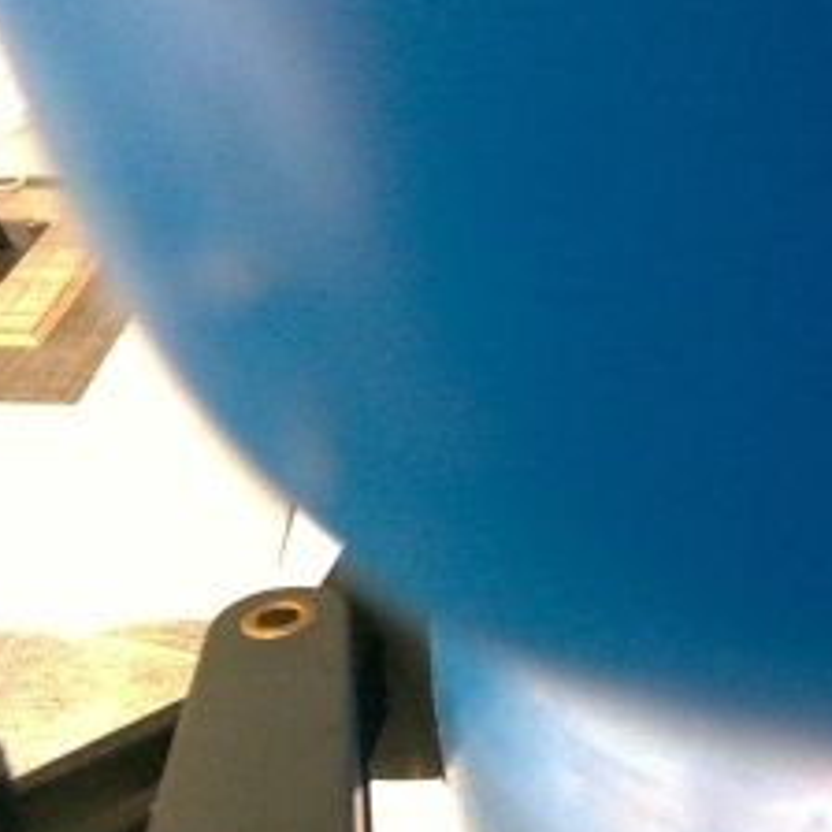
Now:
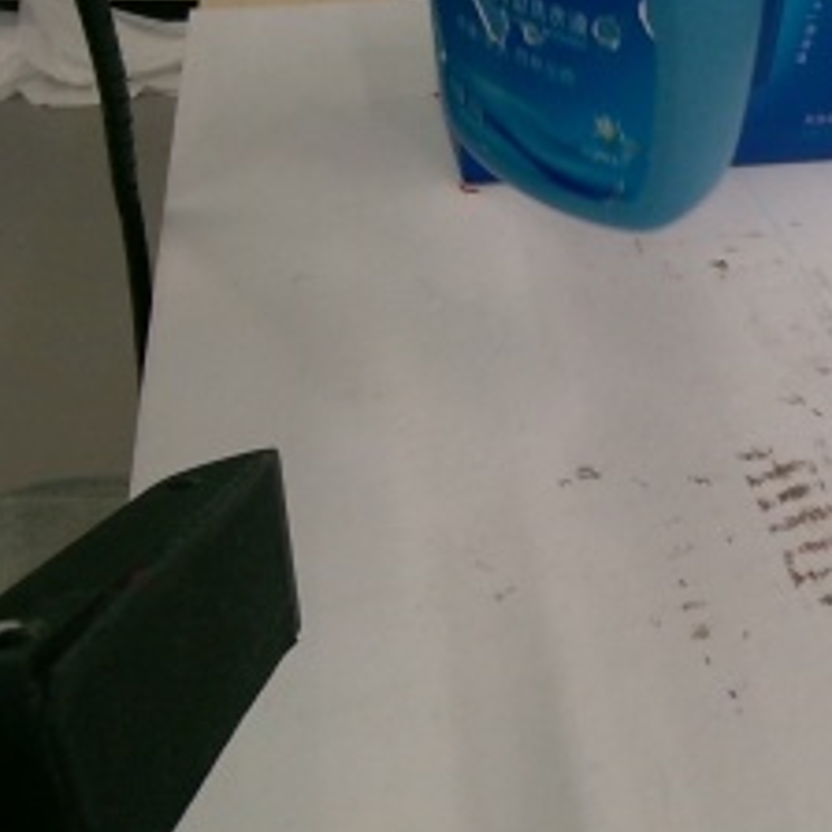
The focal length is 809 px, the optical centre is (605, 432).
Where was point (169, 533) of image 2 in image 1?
on the gripper
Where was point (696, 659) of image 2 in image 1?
out of view
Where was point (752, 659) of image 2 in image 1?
out of view
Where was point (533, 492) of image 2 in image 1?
out of view
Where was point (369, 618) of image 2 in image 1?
out of view
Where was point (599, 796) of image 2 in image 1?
out of view
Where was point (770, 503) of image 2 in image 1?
out of view
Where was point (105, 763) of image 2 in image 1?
on the gripper
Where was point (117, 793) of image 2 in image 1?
on the gripper
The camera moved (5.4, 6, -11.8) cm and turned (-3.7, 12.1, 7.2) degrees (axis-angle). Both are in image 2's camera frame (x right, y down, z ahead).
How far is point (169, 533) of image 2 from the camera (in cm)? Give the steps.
Match in image 1: it moves with the camera, so can't triangulate
Depth by eye ~ 7.3 cm
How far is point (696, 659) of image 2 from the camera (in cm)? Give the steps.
Match in image 1: out of view, so can't triangulate
Depth by eye ~ 26.2 cm
